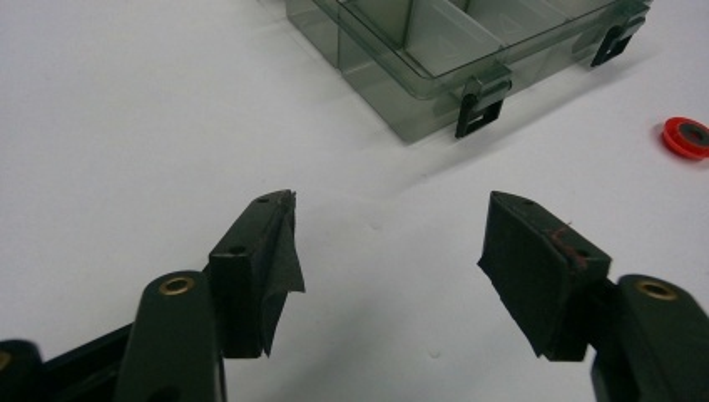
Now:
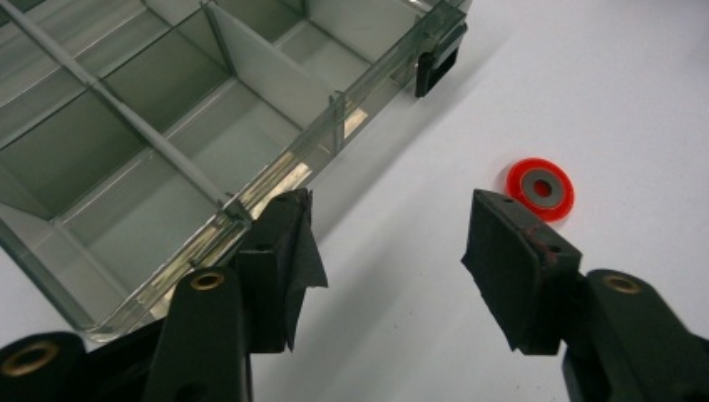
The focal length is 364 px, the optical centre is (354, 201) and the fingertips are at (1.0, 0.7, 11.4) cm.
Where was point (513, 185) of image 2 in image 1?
[670, 130]
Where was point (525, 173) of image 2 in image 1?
[679, 124]
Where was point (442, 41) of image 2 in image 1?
[630, 20]
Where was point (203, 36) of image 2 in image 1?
out of view
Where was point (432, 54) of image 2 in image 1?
[622, 27]
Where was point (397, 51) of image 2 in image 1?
[594, 16]
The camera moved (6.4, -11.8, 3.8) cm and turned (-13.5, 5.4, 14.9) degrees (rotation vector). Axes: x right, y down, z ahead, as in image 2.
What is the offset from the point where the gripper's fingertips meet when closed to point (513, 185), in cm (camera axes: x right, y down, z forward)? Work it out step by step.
Match in image 1: (670, 130)
Lens distortion: small
Without the rotation = (670, 130) rotated by (13.5, -5.4, -14.9) degrees = (602, -35)
Parallax in y = -35 − 185 = -220 px
Pixels from centre = -35 − 201 = -236 px
Depth = (focal length × move down − pixels from centre × move ahead) ÷ parallax = (364 × (-11.8) − (-236) × 3.8) ÷ (-220) = (-4295.2 − (-896.8)) ÷ (-220) = -3398.4 ÷ (-220) = 15.4 cm
Right of the camera = (x − centre x) × depth ÷ focal length = (513 − 354) × 15.4 ÷ 364 = 6.7 cm
Down from the camera = (y − centre y) × depth ÷ focal length = (185 − 201) × 15.4 ÷ 364 = -0.7 cm
Offset = (right, down, depth) − fingertips = (6.7, -0.7, 15.4) − (1.0, 0.7, 11.4) = (5.7, -1.4, 4.0) cm
Between the fingers? no
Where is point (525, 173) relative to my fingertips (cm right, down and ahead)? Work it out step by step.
Match in image 1: (679, 124)
Lens distortion: small
Without the rotation = (679, 124) rotated by (13.5, -5.4, -14.9) degrees = (611, -44)
Parallax in y = -44 − 173 = -217 px
Pixels from centre = -44 − 201 = -245 px
Depth = (focal length × move down − pixels from centre × move ahead) ÷ parallax = (364 × (-11.8) − (-245) × 3.8) ÷ (-217) = (-4295.2 − (-931)) ÷ (-217) = -3364.2 ÷ (-217) = 15.5 cm
Right of the camera = (x − centre x) × depth ÷ focal length = (525 − 354) × 15.5 ÷ 364 = 7.3 cm
Down from the camera = (y − centre y) × depth ÷ focal length = (173 − 201) × 15.5 ÷ 364 = -1.2 cm
Offset = (right, down, depth) − fingertips = (7.3, -1.2, 15.5) − (1.0, 0.7, 11.4) = (6.3, -1.9, 4.1) cm
Between the fingers? no
